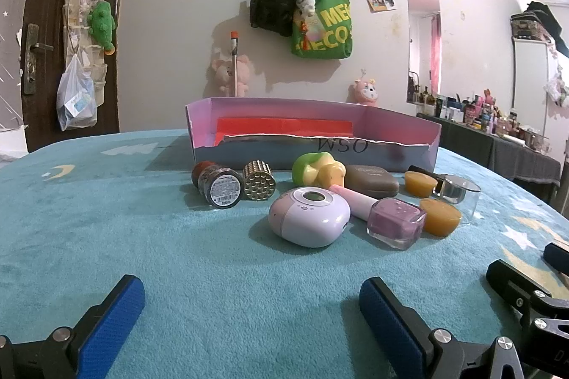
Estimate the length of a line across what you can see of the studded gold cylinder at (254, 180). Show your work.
Actual span ≈ 2.4 cm
Opposite edges: (244, 181), (274, 179)
Span in the image = √((274 − 244)² + (181 − 179)²) = 30 px
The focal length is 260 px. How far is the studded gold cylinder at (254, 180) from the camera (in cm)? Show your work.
Depth = focal length × actual span ÷ span in the image = 260 × 2.4 ÷ 30 = 20.8 cm
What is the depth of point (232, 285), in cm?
11.9
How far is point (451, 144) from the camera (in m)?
1.059
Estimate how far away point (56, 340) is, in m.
0.057
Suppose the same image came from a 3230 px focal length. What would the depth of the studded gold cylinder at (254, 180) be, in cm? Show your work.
Depth = focal length × actual span ÷ span in the image = 3230 × 2.4 ÷ 30 = 258.4 cm
